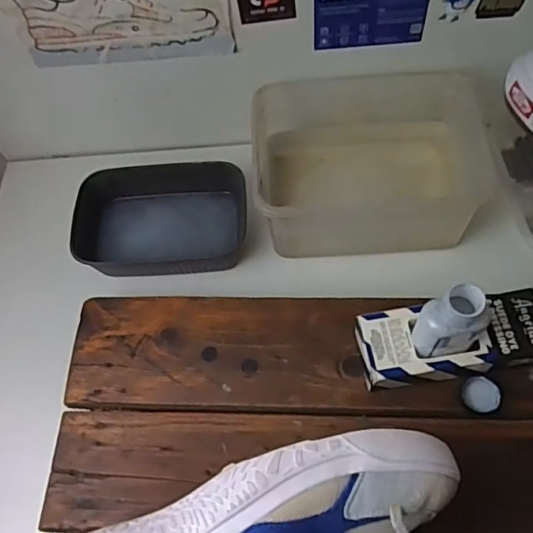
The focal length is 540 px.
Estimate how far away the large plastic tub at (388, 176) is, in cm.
52.9
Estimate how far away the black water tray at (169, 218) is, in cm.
54.7
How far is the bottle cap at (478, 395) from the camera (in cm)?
41.9
